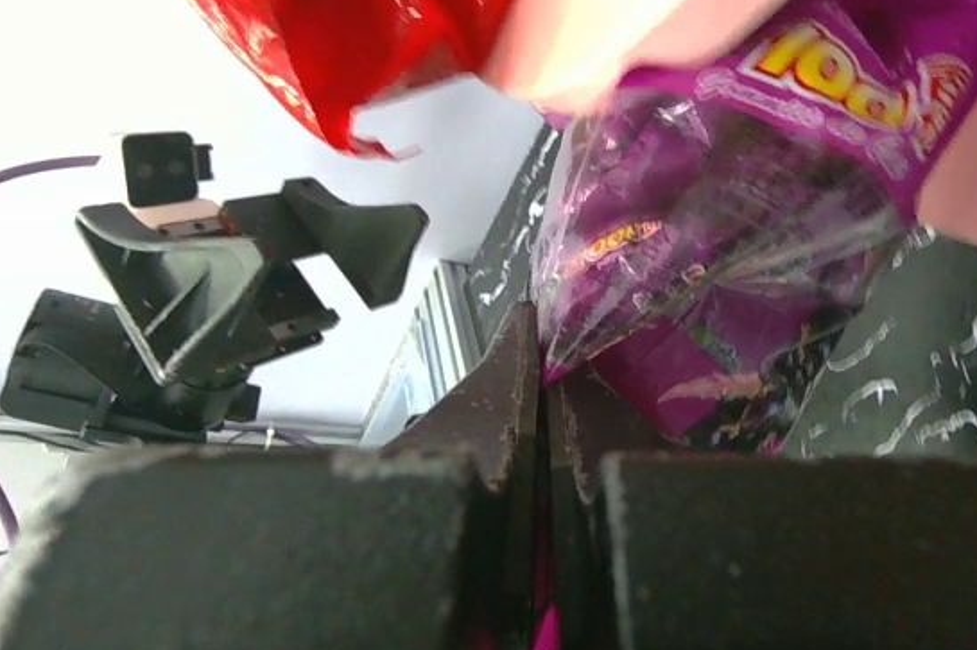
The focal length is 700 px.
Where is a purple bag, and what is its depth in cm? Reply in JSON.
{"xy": [728, 212], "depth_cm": 10.7}
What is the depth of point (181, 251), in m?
0.32
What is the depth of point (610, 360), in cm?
10.8
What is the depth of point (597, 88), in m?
0.13
